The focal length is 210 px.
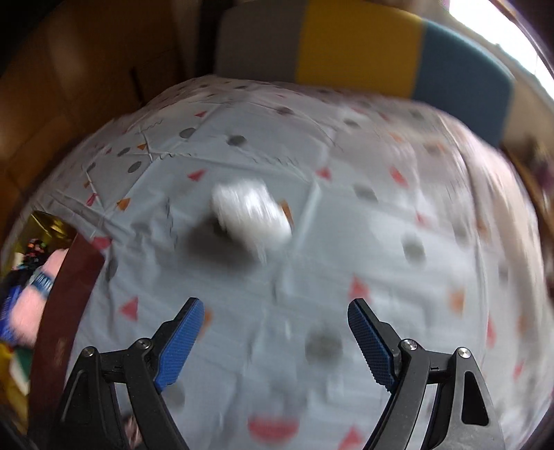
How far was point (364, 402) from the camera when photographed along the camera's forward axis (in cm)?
12.5

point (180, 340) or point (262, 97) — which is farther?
point (262, 97)

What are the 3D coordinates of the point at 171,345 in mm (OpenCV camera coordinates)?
(-43, 43, 73)

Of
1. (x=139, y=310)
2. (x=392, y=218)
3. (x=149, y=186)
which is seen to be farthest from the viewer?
(x=149, y=186)

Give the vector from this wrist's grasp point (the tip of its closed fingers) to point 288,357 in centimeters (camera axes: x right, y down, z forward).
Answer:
(0.9, 5.4, 2.1)

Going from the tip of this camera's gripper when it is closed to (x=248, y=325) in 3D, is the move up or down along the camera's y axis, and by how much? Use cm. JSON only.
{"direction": "down", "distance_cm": 3.2}

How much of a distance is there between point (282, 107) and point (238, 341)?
398 millimetres

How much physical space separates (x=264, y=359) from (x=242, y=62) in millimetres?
885

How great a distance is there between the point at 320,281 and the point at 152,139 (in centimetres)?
39.1

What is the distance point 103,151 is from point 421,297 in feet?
2.09

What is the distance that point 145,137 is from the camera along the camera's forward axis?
1.106 feet

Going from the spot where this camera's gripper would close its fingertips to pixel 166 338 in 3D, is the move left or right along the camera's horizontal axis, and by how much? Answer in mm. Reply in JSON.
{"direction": "left", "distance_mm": 47}

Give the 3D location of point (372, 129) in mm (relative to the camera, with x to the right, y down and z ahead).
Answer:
(189, -220, 345)

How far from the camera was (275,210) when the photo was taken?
0.18 metres

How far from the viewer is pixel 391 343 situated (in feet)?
0.23

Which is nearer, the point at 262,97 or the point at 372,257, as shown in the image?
the point at 372,257

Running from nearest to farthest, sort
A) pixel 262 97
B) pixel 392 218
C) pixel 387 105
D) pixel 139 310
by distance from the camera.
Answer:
pixel 139 310 < pixel 392 218 < pixel 262 97 < pixel 387 105

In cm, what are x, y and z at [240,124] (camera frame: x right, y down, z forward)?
(-6.2, -20.7, 33.1)

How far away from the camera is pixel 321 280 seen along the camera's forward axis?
0.602ft

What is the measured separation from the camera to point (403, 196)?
244 mm

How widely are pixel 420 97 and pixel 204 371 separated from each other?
0.78 metres

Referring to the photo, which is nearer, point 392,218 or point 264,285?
point 264,285

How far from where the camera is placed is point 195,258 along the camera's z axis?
0.638ft

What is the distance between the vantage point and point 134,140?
339mm

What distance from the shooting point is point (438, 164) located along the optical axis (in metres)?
0.26

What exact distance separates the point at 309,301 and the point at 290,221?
8.5 centimetres

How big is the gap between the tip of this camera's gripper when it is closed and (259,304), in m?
0.05
